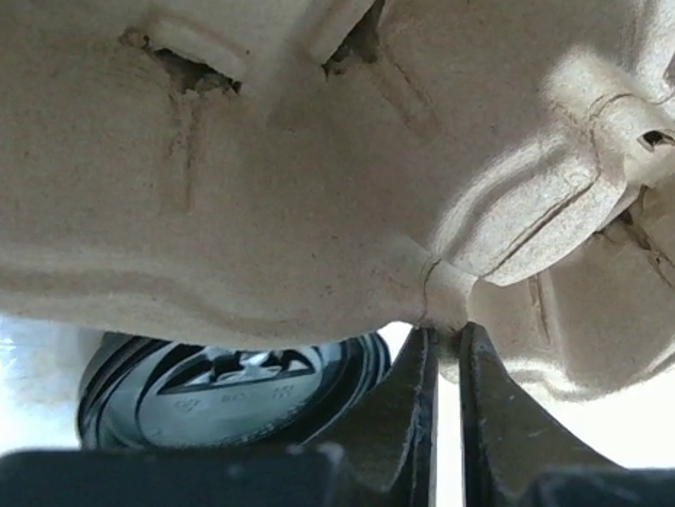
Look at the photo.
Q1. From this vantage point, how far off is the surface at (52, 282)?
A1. about 12.1 cm

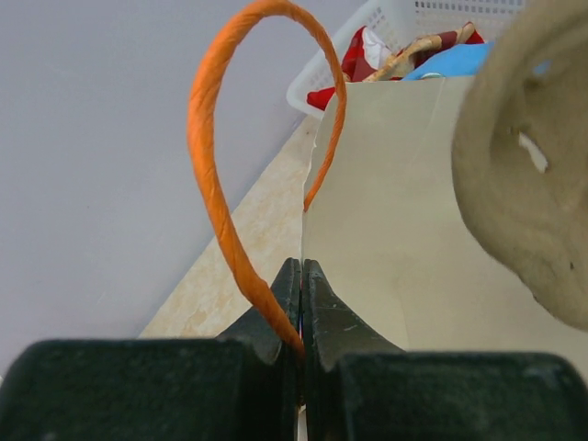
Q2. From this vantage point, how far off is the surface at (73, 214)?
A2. about 49.9 cm

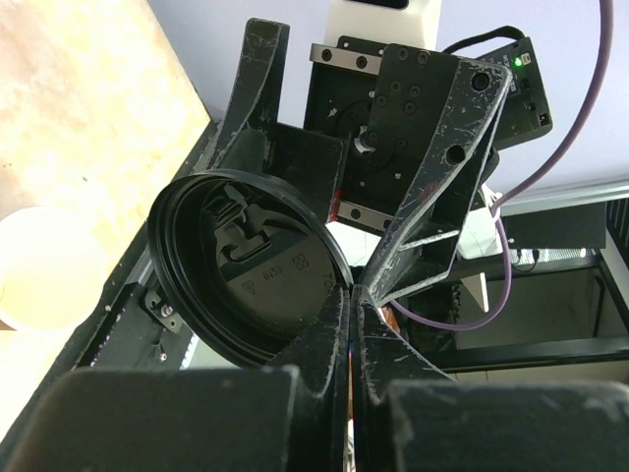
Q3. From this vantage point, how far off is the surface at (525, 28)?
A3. about 59.7 cm

